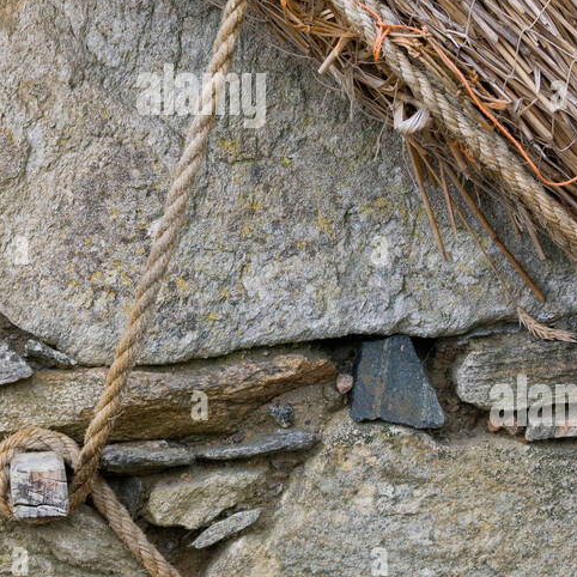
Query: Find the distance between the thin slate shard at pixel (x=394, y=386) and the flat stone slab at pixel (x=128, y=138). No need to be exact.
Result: 0.3 m
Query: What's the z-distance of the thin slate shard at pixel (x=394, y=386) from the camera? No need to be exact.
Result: 1.4 m
